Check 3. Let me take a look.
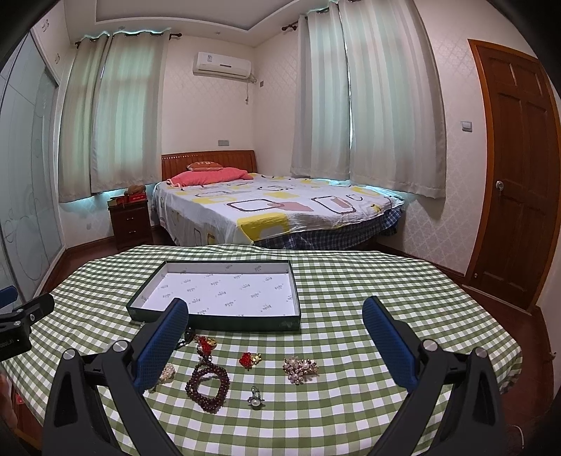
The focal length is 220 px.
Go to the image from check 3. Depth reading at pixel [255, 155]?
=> ~3.01 m
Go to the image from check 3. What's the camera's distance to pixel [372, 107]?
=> ~1.43 m
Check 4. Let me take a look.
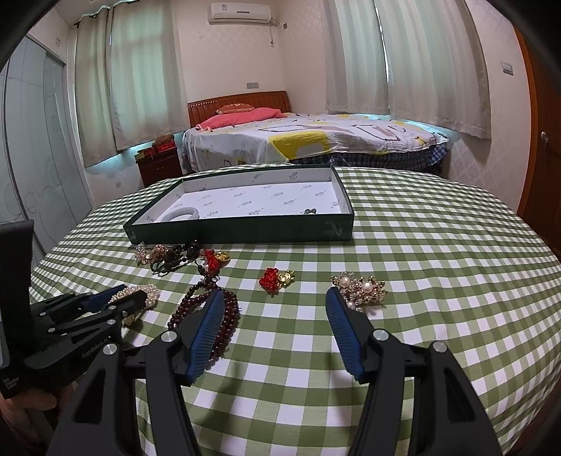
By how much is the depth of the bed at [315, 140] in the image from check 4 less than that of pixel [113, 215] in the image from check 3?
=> 1.13 m
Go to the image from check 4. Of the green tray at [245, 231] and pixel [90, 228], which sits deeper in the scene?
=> pixel [90, 228]
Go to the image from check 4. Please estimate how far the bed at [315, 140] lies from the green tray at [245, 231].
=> ~0.54 m
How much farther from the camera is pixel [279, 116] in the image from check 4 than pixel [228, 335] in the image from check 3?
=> 1.77 m
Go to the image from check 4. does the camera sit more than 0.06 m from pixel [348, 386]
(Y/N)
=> Y
